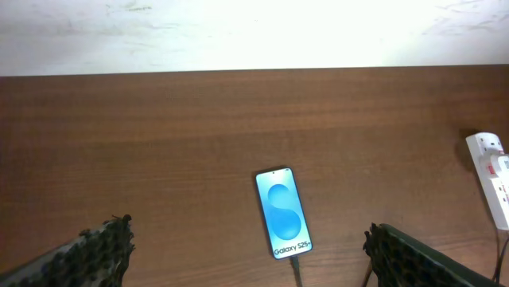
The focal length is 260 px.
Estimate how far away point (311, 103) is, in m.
0.573
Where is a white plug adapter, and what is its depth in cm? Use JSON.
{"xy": [490, 159], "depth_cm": 53.8}
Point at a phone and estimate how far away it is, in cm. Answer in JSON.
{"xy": [285, 219], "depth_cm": 48.1}
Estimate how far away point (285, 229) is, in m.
0.475
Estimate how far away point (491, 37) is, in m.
0.570
